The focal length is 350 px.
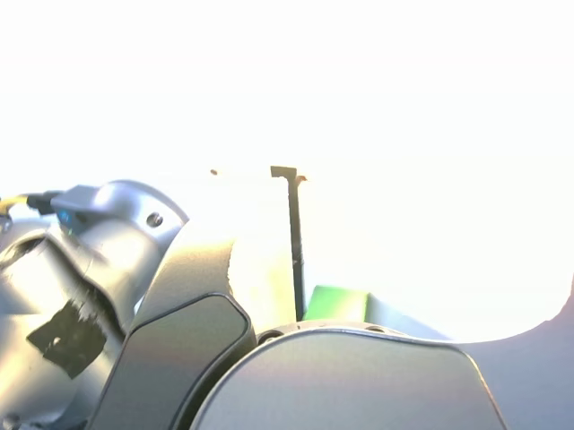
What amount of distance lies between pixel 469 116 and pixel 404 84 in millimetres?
38

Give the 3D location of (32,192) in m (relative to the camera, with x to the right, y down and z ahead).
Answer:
(-0.229, -0.021, 0.315)

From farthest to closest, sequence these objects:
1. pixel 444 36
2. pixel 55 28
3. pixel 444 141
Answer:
pixel 55 28 > pixel 444 141 > pixel 444 36

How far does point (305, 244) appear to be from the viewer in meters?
0.25

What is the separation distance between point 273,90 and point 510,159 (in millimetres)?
135

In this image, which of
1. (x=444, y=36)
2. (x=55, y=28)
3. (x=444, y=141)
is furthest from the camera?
(x=55, y=28)

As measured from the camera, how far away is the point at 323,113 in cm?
20.1

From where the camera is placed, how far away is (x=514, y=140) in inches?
7.05

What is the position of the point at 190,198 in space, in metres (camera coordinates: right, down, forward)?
(-0.071, -0.013, 0.264)

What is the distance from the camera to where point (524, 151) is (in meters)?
0.18

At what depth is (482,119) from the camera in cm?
17.9

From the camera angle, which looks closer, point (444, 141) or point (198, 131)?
point (444, 141)

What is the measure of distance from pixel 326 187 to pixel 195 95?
0.10 m

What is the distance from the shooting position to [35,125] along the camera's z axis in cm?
27.3

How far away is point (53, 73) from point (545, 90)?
29.8 centimetres

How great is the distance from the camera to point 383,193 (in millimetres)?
216

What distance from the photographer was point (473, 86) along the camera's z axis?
0.17m

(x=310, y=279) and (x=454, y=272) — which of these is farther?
(x=310, y=279)

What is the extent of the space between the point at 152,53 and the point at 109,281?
0.15 meters

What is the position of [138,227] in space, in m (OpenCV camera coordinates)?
(-0.110, 0.009, 0.264)

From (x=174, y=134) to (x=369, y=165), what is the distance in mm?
132

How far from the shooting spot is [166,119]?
0.23m

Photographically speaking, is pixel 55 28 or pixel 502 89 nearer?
pixel 502 89
